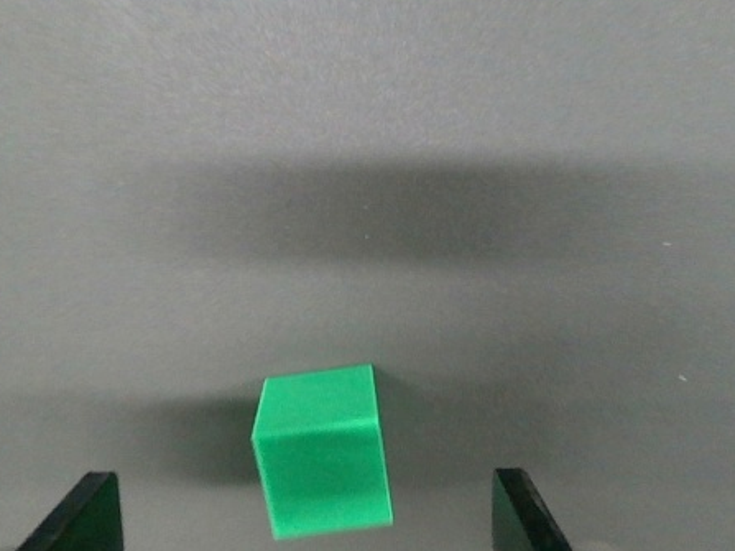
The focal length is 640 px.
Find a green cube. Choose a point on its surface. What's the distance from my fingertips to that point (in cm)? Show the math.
Where the fingertips would meet: at (308, 512), depth ~ 16.4 cm
Green cube: at (316, 433), depth ~ 17.3 cm
Ahead = object depth - fingertip depth = 17.3 - 16.4 = 0.9 cm
Right of the fingertips ~ 0.2 cm
Down from the fingertips ~ -1.9 cm
Distance = sqrt(ahead**2 + right**2 + down**2) = sqrt(0.9**2 + 0.2**2 + (-1.9)**2) = 2.1 cm
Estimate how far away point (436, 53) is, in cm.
17.4
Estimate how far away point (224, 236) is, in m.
0.19
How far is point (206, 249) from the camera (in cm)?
19.0
